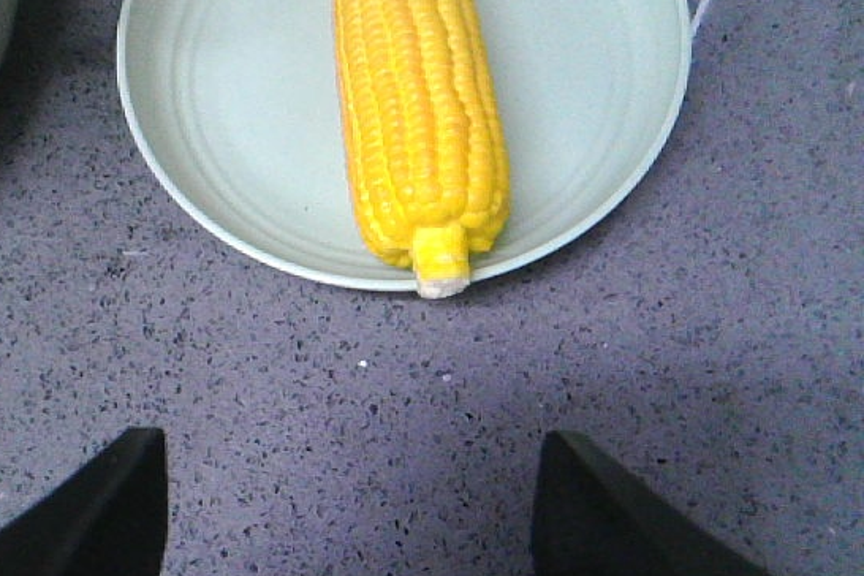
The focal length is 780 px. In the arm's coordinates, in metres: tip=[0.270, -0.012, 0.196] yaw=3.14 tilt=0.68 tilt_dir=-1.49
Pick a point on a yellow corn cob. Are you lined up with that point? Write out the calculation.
Yellow corn cob: pixel (423, 127)
Going straight down, the gripper lands at: (378, 513)
Offset right in the picture ≈ 0.014 m
Offset up in the picture ≈ 0.104 m
Picture right, in the arm's axes = (cos(yaw), sin(yaw)) = (cos(3.14), sin(3.14)) = (-1.000, 0.002)
Picture up, in the arm's axes = (-sin(yaw), cos(yaw)) = (-0.002, -1.000)
Move = offset right × picture right + offset up × picture up = 0.014 × (-1.000, 0.002) + 0.104 × (-0.002, -1.000) = (-0.014, -0.104) m
New position = tip + move = (0.270, -0.012) + (-0.014, -0.104) = (0.256, -0.116) m
Length of the move = √((-0.014)² + (-0.104)²) = 0.105 m
Lined up (within 0.02 m)? 0.105 ≥ 0.02, so no
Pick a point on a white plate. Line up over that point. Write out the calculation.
White plate: pixel (225, 32)
Going straight down, the gripper lands at: (378, 513)
Offset right in the picture ≈ -0.058 m
Offset up in the picture ≈ 0.173 m
Picture right, in the arm's axes = (cos(yaw), sin(yaw)) = (cos(3.14), sin(3.14)) = (-1.000, 0.002)
Picture up, in the arm's axes = (-sin(yaw), cos(yaw)) = (-0.002, -1.000)
Move = offset right × picture right + offset up × picture up = -0.058 × (-1.000, 0.002) + 0.173 × (-0.002, -1.000) = (0.058, -0.173) m
New position = tip + move = (0.270, -0.012) + (0.058, -0.173) = (0.328, -0.185) m
Length of the move = √(0.058² + (-0.173)²) = 0.182 m
Lined up before moving (within 0.02 m)? 0.182 ≥ 0.02, so no
